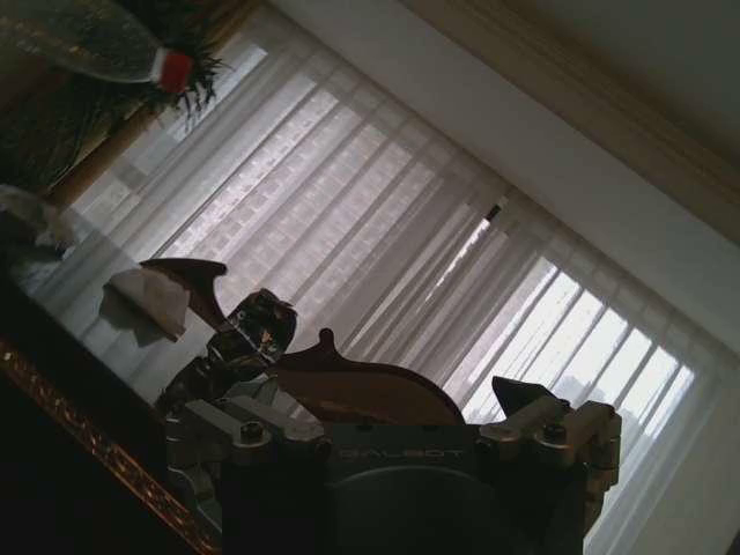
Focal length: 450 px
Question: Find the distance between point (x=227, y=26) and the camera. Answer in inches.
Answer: 108.1 inches.

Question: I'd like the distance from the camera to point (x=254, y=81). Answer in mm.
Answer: 2839 millimeters.

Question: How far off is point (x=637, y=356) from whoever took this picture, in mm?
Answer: 2614 millimeters.

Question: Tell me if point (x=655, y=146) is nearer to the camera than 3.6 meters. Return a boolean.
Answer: True

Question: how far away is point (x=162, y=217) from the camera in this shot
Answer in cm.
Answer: 263.2 centimeters.

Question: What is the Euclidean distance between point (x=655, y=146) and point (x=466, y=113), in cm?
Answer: 86.7 centimeters.

